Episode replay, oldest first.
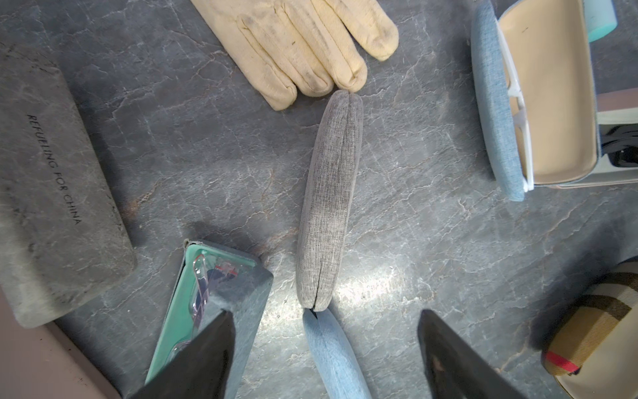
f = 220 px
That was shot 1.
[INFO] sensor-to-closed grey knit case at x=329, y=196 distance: 6 inches
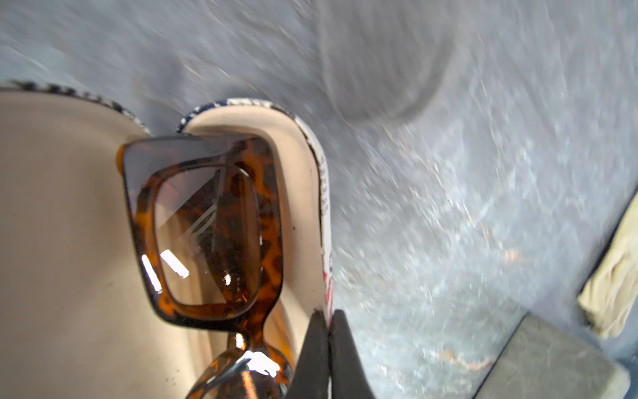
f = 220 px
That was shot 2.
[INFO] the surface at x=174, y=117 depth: 4 inches
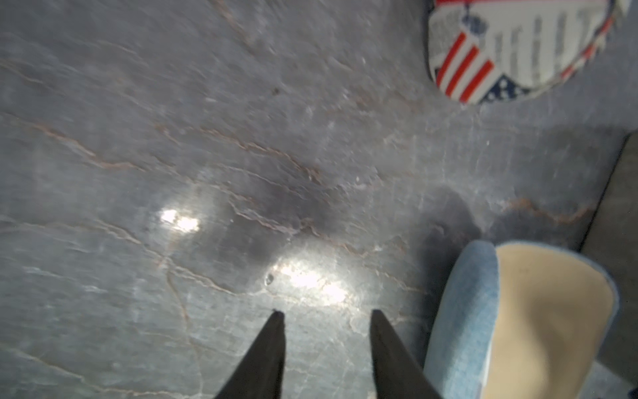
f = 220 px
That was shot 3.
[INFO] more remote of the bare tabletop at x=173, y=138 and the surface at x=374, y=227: The surface at x=374, y=227
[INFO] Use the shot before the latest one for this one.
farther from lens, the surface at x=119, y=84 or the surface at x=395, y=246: The surface at x=395, y=246
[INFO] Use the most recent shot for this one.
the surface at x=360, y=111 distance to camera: 4 inches
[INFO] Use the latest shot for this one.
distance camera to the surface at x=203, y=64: 4 inches
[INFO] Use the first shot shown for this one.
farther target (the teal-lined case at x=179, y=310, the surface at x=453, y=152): The surface at x=453, y=152
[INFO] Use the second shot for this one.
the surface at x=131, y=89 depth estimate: 3 inches
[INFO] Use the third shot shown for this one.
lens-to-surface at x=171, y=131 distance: 4 inches
